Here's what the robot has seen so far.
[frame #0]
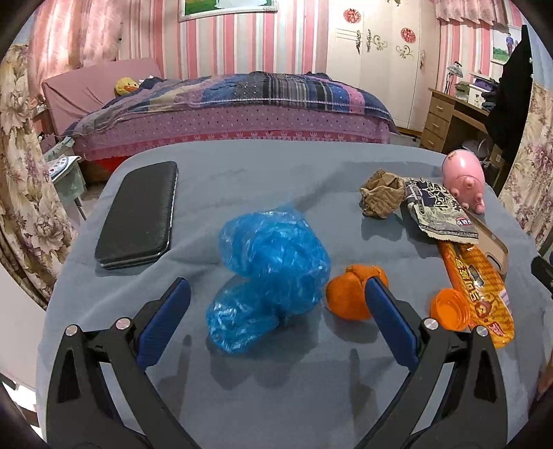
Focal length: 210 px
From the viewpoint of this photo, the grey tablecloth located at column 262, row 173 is 9.8 in away.
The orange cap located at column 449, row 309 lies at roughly 4.7 in from the camera.
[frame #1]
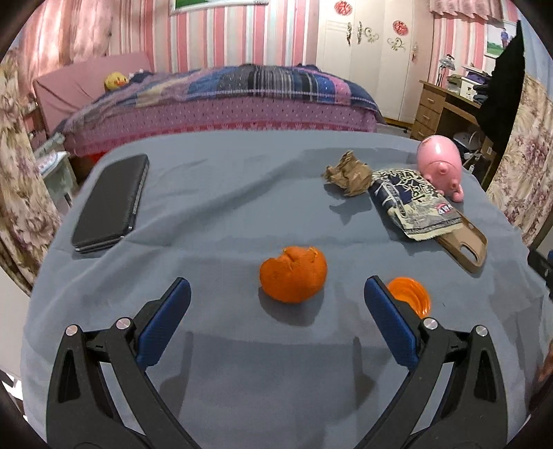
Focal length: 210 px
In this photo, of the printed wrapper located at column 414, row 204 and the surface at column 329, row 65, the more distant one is the surface at column 329, row 65.
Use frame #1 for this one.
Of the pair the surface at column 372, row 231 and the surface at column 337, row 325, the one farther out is the surface at column 372, row 231.
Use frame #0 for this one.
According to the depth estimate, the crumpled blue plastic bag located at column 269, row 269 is 4.1 in from the camera.
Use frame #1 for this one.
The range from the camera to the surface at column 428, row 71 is 68.4 in.
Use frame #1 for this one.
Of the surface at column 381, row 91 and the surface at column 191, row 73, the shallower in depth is the surface at column 191, row 73.
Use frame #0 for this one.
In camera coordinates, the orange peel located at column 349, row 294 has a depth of 4.9 in.
